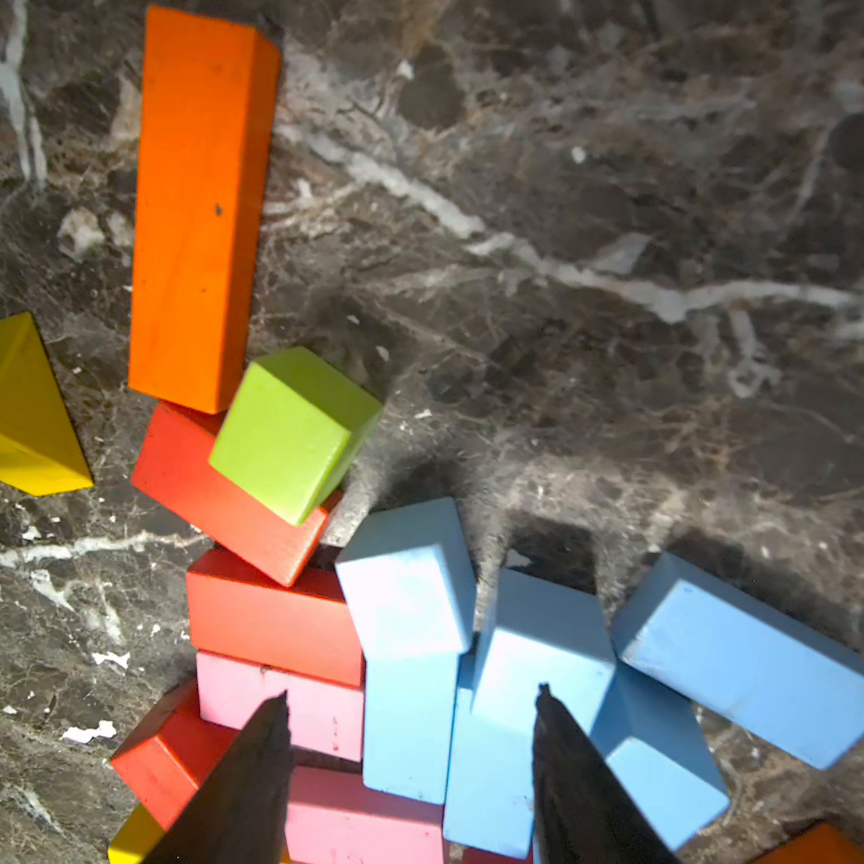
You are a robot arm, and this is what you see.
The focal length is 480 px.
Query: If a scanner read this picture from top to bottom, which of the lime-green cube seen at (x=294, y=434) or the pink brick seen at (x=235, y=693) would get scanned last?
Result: the pink brick
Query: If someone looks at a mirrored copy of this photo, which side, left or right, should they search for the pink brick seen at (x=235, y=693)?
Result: right
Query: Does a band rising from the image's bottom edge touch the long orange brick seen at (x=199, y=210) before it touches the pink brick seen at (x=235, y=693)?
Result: no
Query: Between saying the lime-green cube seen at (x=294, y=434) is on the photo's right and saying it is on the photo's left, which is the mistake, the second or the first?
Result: the first
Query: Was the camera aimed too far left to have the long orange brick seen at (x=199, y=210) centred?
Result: no
